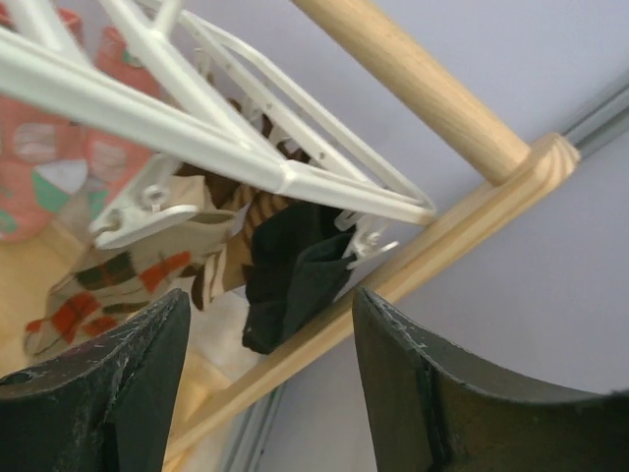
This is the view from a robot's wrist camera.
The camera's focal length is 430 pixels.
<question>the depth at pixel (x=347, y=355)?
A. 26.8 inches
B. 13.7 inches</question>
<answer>A.</answer>
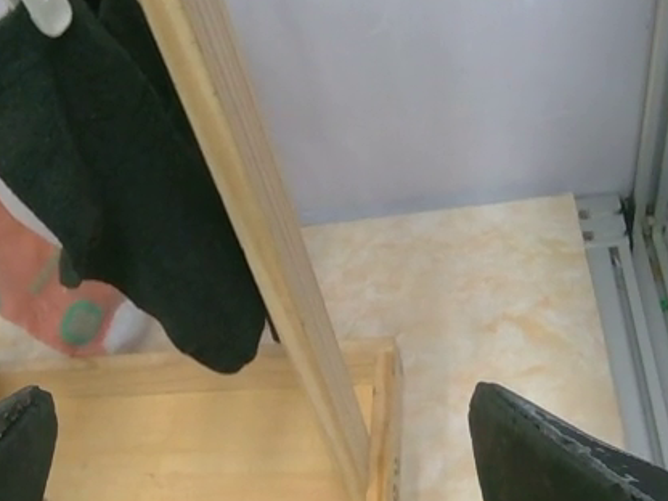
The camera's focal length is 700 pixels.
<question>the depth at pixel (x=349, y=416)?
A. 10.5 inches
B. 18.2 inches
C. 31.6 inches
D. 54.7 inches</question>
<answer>B.</answer>
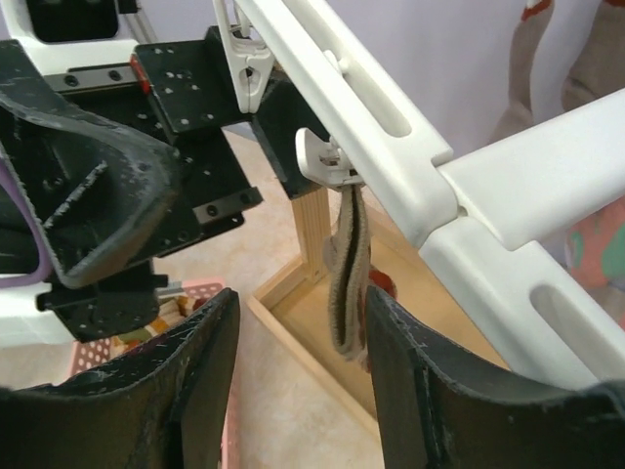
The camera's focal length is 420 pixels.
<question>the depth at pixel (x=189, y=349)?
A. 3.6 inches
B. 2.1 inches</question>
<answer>A.</answer>
